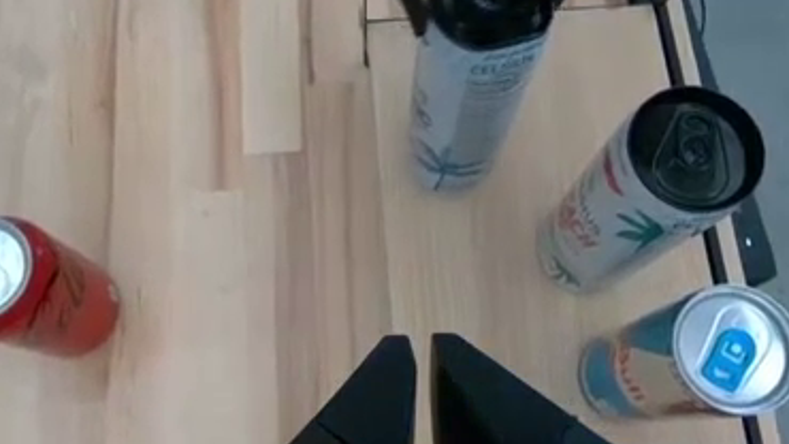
Q1. Say someone nudges the blue-tab can @ 704,357 straight toward the middle of the picture. Would it slide right or left?
A1. Left

Q2. Cutting away the image from the bottom up, is the blue-tab can @ 704,357 gone before the black lid @ 696,144?
A2. Yes

